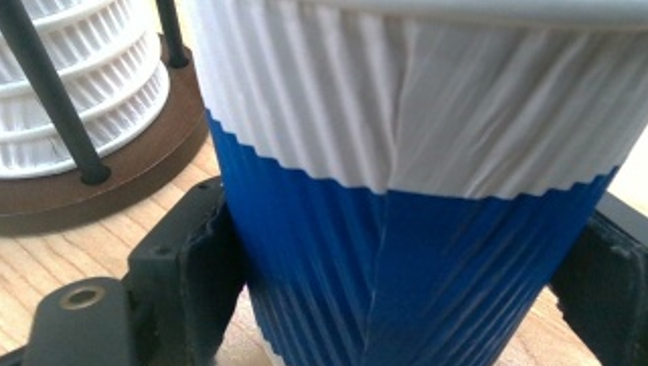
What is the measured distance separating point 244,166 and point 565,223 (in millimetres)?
45

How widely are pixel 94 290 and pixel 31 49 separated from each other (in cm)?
7.4

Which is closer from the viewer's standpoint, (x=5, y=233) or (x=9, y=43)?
(x=9, y=43)

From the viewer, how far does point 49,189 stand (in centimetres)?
14.0

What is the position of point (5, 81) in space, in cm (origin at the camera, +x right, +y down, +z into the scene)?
(-8.3, -2.6, 11.9)

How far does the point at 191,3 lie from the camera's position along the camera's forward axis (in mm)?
52

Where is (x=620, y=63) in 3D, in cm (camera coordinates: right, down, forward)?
(3.0, -1.2, 4.2)

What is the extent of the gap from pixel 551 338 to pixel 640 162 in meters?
0.096

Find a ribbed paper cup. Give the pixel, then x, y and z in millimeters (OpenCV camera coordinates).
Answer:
(412,185), at (10, 0, 50)

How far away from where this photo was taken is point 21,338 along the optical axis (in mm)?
121

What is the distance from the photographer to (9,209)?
5.31 inches

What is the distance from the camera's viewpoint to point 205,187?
9.0cm

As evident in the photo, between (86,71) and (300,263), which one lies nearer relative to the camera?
(300,263)

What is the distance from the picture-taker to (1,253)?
13.7cm

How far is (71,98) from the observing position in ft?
0.426

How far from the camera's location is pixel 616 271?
2.70 inches

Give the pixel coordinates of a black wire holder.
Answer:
[21,55]

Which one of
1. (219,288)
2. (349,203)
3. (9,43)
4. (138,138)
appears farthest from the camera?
(138,138)

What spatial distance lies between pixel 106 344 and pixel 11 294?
0.098m
